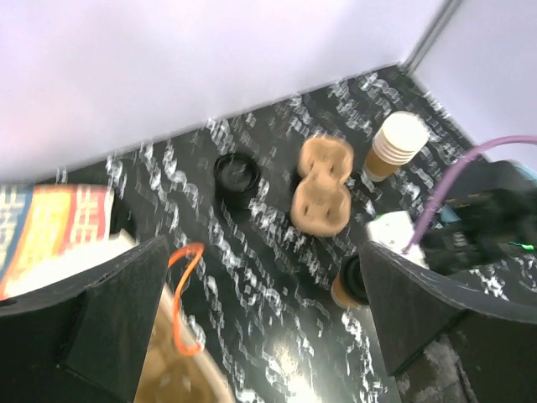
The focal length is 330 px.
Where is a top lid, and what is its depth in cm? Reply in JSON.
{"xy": [405, 130], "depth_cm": 64.0}
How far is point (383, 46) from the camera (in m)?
0.856
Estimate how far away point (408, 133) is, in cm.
63.8
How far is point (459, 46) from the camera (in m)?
0.840
